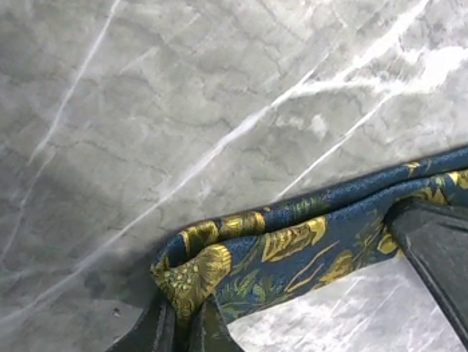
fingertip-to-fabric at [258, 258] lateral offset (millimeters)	20 to the right
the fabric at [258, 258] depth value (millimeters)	158
